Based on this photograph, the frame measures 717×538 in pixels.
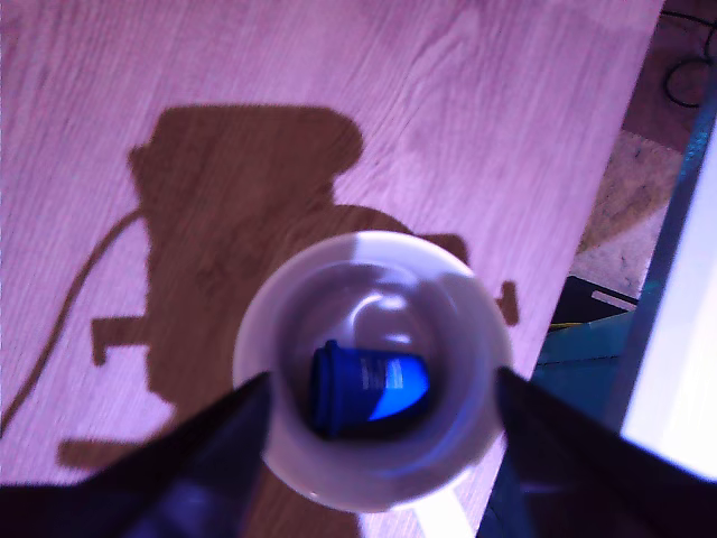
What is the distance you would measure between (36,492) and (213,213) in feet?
0.588

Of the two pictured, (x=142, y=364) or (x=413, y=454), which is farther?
(x=142, y=364)

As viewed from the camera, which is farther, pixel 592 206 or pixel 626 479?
pixel 592 206

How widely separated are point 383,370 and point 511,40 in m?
0.175

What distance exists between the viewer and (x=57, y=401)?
0.216 metres

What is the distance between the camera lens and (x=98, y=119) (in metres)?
0.232

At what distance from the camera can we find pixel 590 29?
25.0 centimetres

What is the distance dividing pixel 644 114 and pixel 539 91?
41.62 inches

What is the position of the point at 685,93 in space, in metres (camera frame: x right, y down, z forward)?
(0.725, -0.391, 1.130)

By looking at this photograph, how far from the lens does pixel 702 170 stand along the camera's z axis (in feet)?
0.847

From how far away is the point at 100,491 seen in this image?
7.0 centimetres

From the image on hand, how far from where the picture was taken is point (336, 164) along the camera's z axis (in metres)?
0.235

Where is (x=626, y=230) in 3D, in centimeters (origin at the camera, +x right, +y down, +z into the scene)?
(54.4, -8.0, 103.5)

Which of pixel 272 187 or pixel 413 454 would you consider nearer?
pixel 413 454

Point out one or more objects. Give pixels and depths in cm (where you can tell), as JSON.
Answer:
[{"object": "table", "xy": [224, 68], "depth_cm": 23.8}, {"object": "cup", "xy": [295, 326]}]

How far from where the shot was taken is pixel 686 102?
1126 mm

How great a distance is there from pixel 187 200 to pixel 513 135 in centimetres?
15.4

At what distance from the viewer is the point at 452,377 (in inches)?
6.90
